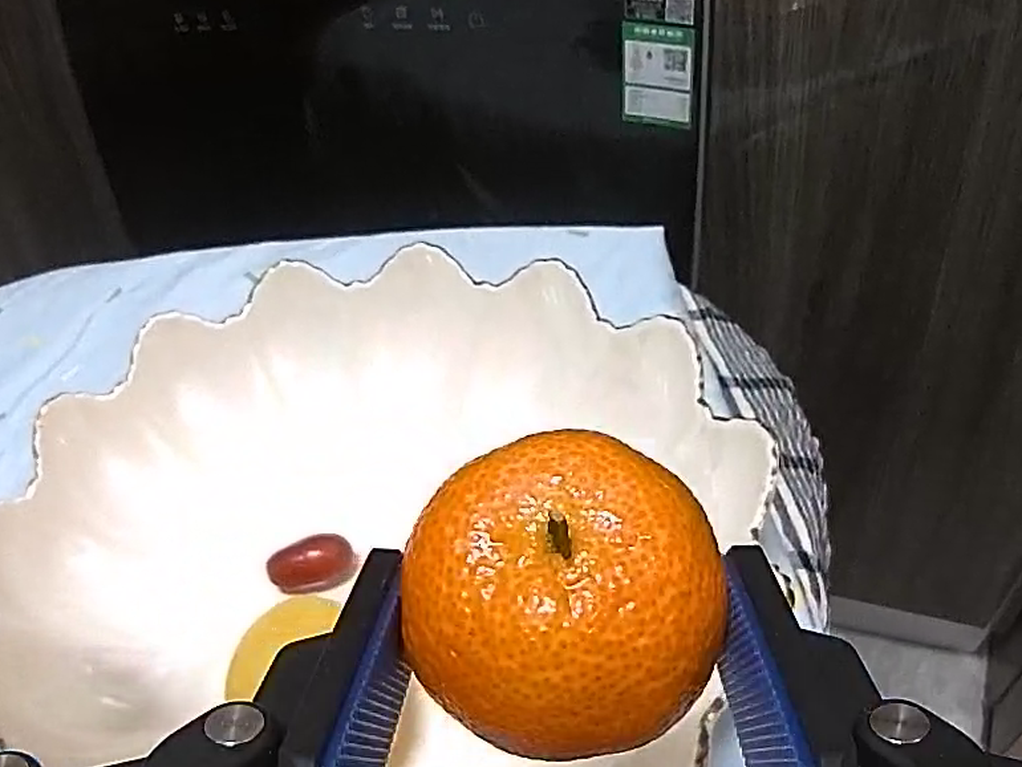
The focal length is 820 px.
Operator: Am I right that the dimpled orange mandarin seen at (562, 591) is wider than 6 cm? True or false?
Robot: false
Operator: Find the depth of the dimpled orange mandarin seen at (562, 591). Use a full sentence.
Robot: Relative to the camera, the dimpled orange mandarin seen at (562, 591) sits at a depth of 9.4 cm.
